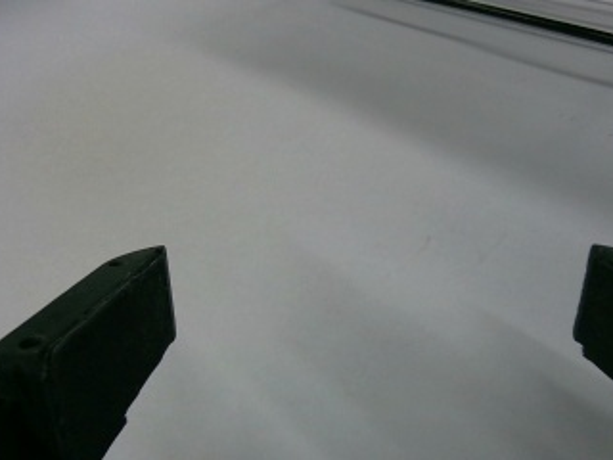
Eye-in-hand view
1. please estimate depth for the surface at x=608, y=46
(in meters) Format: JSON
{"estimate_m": 0.176}
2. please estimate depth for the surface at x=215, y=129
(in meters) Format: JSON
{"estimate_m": 0.204}
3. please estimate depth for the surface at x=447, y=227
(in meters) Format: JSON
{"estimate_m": 0.142}
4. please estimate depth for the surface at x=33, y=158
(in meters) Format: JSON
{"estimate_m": 0.225}
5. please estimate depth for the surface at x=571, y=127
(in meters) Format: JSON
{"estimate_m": 0.155}
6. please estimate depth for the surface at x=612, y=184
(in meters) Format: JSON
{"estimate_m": 0.136}
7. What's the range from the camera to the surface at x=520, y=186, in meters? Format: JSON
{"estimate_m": 0.145}
